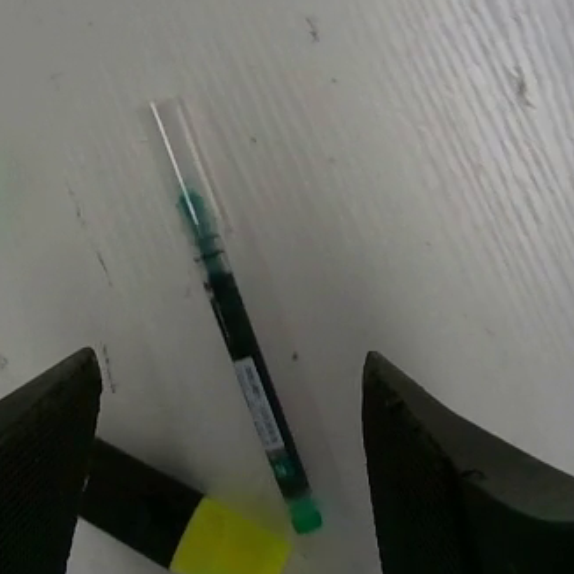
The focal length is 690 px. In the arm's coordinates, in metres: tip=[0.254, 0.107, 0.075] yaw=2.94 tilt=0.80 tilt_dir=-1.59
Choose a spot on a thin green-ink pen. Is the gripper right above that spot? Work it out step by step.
Thin green-ink pen: pixel (236, 343)
Spot straight below the gripper: (276, 323)
Gap right in the picture ≈ -0.012 m
Gap up in the picture ≈ -0.006 m
Picture right, in the arm's axes = (cos(yaw), sin(yaw)) = (cos(2.94), sin(2.94)) = (-0.980, 0.200)
Picture up, in the arm's axes = (-sin(yaw), cos(yaw)) = (-0.200, -0.980)
Move = gap right · picture right + gap up · picture up = -0.012 · (-0.980, 0.200) + (-0.006) · (-0.200, -0.980) = (0.013, 0.003) m
Goal = tip + move = (0.254, 0.107) + (0.013, 0.003) = (0.267, 0.110) m
Distance to move = √(0.013² + 0.003²) = 0.013 m
Lined up (within 0.02 m)? 0.013 < 0.02, so yes
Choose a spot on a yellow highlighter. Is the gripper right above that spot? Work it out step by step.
Yellow highlighter: pixel (204, 545)
Spot straight below the gripper: (276, 323)
Gap right in the picture ≈ -0.020 m
Gap up in the picture ≈ -0.068 m
Picture right, in the arm's axes = (cos(yaw), sin(yaw)) = (cos(2.94), sin(2.94)) = (-0.980, 0.200)
Picture up, in the arm's axes = (-sin(yaw), cos(yaw)) = (-0.200, -0.980)
Move = gap right · picture right + gap up · picture up = -0.020 · (-0.980, 0.200) + (-0.068) · (-0.200, -0.980) = (0.033, 0.063) m
Goal = tip + move = (0.254, 0.107) + (0.033, 0.063) = (0.287, 0.170) m
Distance to move = √(0.033² + 0.063²) = 0.071 m
Lined up (within 0.02 m)? 0.071 ≥ 0.02, so no
